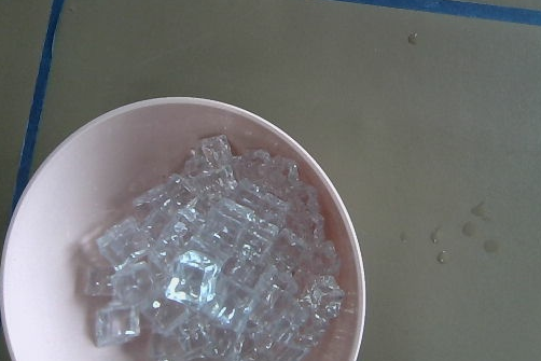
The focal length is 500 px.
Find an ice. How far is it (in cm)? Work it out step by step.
Pixel: (118, 321)
Edges: (94, 326), (138, 321)
Apparent size = sqrt((138 - 94)^2 + (326 - 321)^2) = 44 px
True size: about 2.8 cm
Depth = focal length * true size / apparent size = 500 * 2.8 / 44 = 31.8 cm
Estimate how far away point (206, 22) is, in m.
0.37
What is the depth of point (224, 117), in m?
0.28
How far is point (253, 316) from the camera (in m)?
0.31
